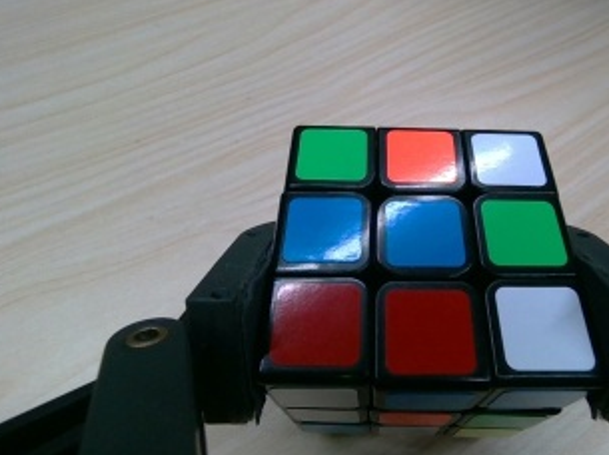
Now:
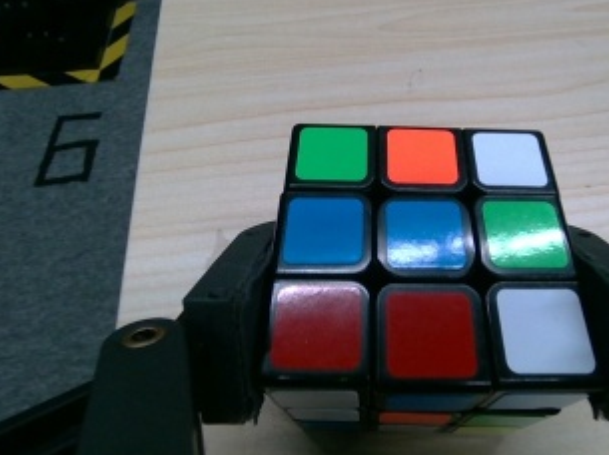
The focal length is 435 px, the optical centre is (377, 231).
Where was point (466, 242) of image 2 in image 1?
moved
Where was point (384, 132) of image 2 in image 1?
on the gripper
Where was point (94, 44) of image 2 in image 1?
out of view
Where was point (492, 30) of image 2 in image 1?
[77, 34]
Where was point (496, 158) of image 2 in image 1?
moved
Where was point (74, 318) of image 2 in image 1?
out of view
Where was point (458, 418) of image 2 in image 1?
on the gripper
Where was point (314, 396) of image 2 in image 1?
on the gripper
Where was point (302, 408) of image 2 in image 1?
on the gripper
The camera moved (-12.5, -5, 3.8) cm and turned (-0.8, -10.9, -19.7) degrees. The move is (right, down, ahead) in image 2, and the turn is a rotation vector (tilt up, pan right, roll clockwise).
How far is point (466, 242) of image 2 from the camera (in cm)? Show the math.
In image 1: it moved, so can't triangulate
Depth by eye ≈ 7.5 cm
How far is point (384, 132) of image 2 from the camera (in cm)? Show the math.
In image 1: it moves with the camera, so can't triangulate
Depth by eye ≈ 8.6 cm
